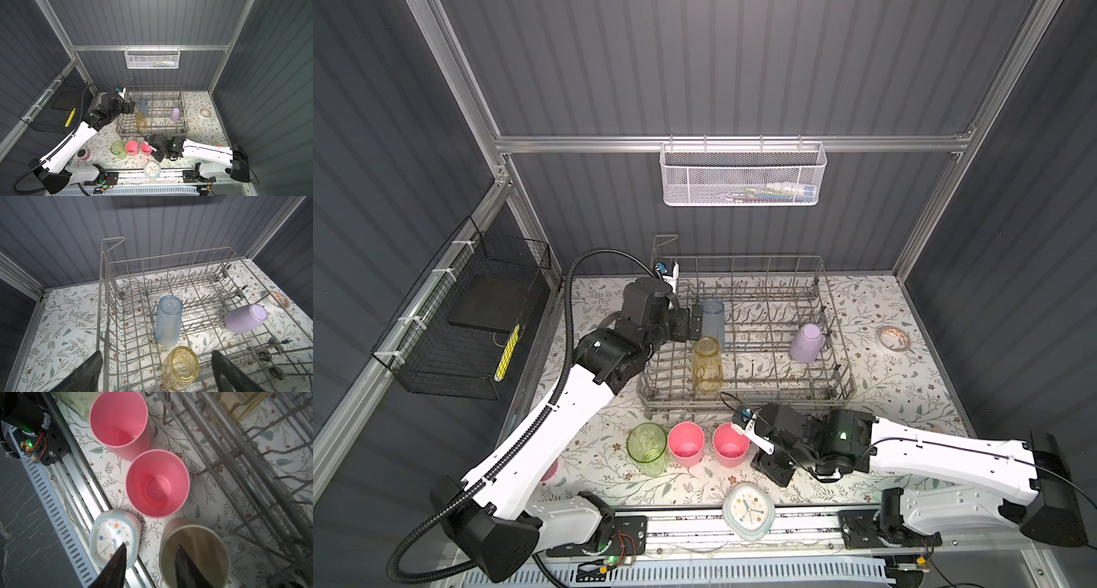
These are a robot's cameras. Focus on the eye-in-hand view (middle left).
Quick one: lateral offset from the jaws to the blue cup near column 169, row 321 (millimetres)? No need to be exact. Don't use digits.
right by thirty-five millimetres

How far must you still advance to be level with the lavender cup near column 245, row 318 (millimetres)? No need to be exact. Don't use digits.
one hundred ninety-nine millimetres

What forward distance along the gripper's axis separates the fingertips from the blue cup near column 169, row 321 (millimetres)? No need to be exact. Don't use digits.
one hundred sixty-one millimetres

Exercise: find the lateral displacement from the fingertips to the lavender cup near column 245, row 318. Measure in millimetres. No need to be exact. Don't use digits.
right by two hundred seventy millimetres

